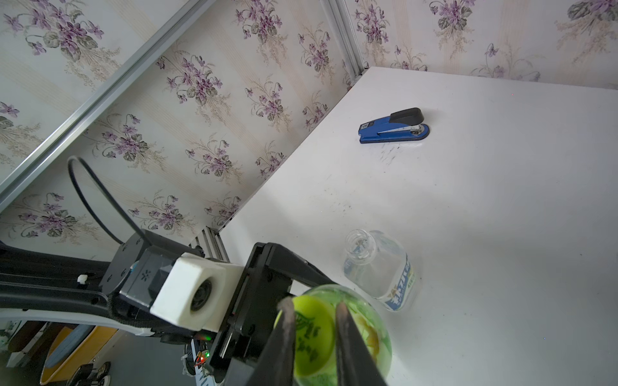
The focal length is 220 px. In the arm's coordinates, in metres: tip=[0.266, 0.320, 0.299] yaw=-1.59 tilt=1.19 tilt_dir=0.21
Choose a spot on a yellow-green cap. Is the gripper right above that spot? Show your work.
Yellow-green cap: at (313, 336)
Where the gripper would land: (315, 316)
Error right in the image ≈ -0.002 m
Error up in the image ≈ -0.007 m
Image right, in the arm's axes = (cos(yaw), sin(yaw)) = (cos(-1.59), sin(-1.59)) = (-0.019, -1.000)
Image up, in the arm's axes = (-sin(yaw), cos(yaw)) = (1.000, -0.019)
Move = error right × image right + error up × image up = -0.002 × (-0.019, -1.000) + (-0.007) × (1.000, -0.019) = (-0.007, 0.002) m
New position = tip + move = (0.266, 0.320) + (-0.007, 0.002) = (0.259, 0.322) m
Distance to move = √((-0.007)² + 0.002²) = 0.007 m
Lined up (within 0.02 m)? 0.007 < 0.02, so yes
